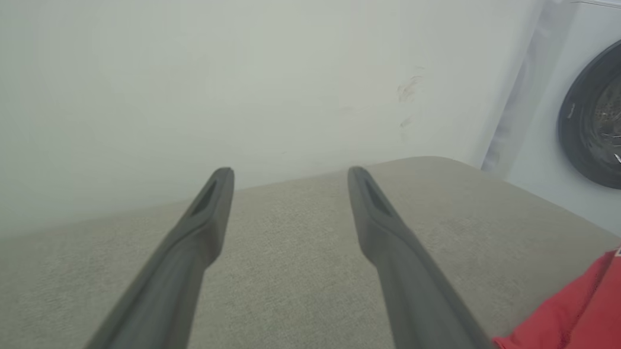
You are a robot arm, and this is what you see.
Question: Any garment in view?
Answer: yes

